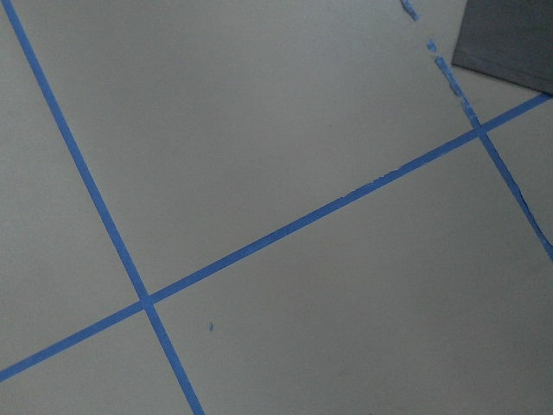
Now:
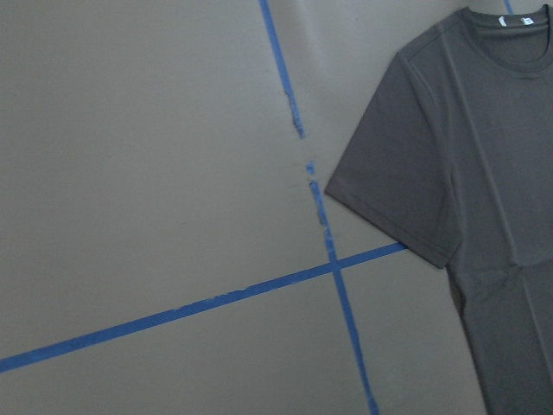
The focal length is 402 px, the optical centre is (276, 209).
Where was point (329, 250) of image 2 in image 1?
[471, 117]
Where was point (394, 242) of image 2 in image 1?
[538, 94]
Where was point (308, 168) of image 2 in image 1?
[429, 46]
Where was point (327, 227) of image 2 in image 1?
[463, 97]
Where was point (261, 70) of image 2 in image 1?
out of view
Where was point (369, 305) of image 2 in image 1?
[525, 159]
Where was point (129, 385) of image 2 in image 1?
[323, 264]
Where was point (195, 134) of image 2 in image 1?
[318, 48]
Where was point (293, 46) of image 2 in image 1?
out of view
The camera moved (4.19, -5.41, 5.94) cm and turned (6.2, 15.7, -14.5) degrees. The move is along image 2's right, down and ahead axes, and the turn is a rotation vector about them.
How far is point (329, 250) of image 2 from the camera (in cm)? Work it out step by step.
In image 1: (471, 117)
Lens distortion: small
Without the rotation = (471, 117) rotated by (-6.2, -15.7, 14.5) degrees = (357, 201)
Disparity in y = 201 - 250 = -49 px
Pixels from centre = 201 - 209 = -8 px
Depth = (focal length × move down - pixels from centre × move ahead) / disparity = (402 × (-5.41) - (-8) × 5.94) / (-49) = (-2174.82 - (-47.52)) / (-49) = -2127.3 / (-49) = 43.4 cm
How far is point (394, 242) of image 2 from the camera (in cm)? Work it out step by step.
In image 1: (538, 94)
Lens distortion: small
Without the rotation = (538, 94) rotated by (-6.2, -15.7, 14.5) degrees = (412, 197)
Disparity in y = 197 - 242 = -45 px
Pixels from centre = 197 - 209 = -12 px
Depth = (focal length × move down - pixels from centre × move ahead) / disparity = (402 × (-5.41) - (-12) × 5.94) / (-45) = (-2174.82 - (-71.28)) / (-45) = -2103.54 / (-45) = 46.7 cm
